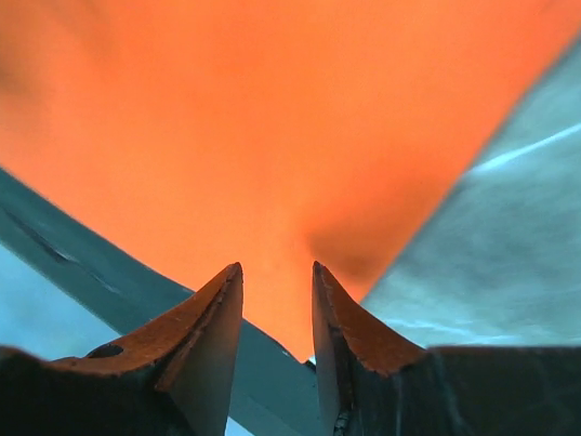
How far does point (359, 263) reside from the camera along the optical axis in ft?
0.584

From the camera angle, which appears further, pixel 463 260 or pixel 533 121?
pixel 463 260

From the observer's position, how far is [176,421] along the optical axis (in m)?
0.072

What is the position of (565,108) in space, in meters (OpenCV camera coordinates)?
(0.074, -0.029, 0.113)

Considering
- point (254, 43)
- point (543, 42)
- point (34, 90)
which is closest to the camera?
point (543, 42)

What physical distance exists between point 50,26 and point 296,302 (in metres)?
0.165

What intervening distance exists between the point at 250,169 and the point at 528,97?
101 mm

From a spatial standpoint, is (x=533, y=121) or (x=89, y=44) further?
(x=89, y=44)

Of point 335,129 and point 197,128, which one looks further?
point 197,128

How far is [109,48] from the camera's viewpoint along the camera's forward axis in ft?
0.560

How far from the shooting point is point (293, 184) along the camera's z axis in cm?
17.0

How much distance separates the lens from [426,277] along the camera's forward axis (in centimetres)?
16.7

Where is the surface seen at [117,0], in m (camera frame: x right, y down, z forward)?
(-0.064, -0.080, 0.156)

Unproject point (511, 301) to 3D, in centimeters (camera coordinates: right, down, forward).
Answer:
(8.2, 3.1, 15.6)

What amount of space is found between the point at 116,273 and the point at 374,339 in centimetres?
23.1

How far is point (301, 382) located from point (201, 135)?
0.524 ft

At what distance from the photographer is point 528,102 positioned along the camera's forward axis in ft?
0.382

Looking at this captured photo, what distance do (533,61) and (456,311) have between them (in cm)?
9.9

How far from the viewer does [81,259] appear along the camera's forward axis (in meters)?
0.282

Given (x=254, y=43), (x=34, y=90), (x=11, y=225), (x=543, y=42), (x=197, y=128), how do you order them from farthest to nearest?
(x=11, y=225), (x=34, y=90), (x=197, y=128), (x=254, y=43), (x=543, y=42)

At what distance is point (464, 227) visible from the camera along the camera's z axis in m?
0.147

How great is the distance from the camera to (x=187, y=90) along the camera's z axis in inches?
6.47

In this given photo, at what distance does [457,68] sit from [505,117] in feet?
0.065
